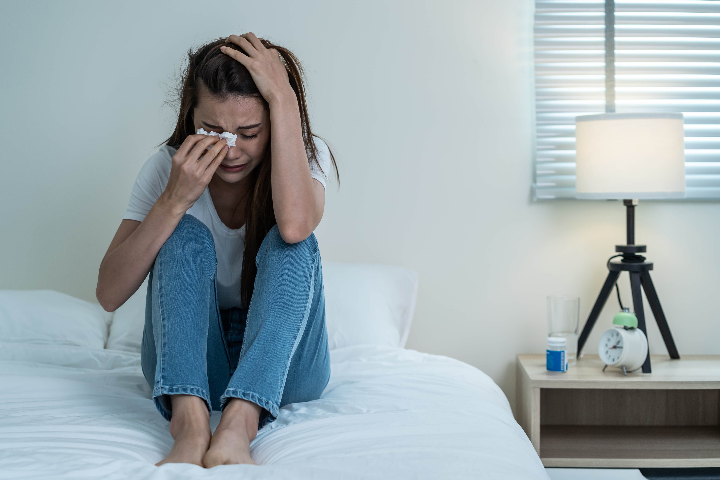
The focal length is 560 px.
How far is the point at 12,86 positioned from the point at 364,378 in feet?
5.77

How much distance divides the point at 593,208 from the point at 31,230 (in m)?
2.09

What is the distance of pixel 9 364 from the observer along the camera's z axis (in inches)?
54.3

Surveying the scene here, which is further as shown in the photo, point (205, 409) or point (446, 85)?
point (446, 85)

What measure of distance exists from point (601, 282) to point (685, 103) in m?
0.69

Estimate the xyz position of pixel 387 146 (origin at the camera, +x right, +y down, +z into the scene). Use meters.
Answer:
(0.10, -0.34, 2.04)

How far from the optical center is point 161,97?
2.08 meters

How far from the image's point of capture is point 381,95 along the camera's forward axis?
2035 millimetres

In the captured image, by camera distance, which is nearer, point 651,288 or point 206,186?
point 206,186

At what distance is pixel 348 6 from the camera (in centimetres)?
203

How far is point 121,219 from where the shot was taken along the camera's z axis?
6.75 feet

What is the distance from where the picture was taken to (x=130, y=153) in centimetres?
208

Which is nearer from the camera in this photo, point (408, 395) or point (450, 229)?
point (408, 395)

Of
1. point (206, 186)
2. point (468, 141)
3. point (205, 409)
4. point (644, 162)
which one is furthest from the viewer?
point (468, 141)

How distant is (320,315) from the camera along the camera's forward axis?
1.13 m

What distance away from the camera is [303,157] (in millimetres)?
1164

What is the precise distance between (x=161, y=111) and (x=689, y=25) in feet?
6.33

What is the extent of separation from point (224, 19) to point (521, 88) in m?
1.12

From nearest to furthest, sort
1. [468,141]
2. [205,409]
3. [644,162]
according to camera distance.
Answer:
[205,409] → [644,162] → [468,141]

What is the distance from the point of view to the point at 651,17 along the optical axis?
197 cm

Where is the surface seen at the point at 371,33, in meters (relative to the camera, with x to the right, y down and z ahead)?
(0.04, -0.75, 2.03)

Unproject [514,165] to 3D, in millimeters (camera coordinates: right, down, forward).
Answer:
(560, -269, 2017)

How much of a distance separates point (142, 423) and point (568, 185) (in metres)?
1.59
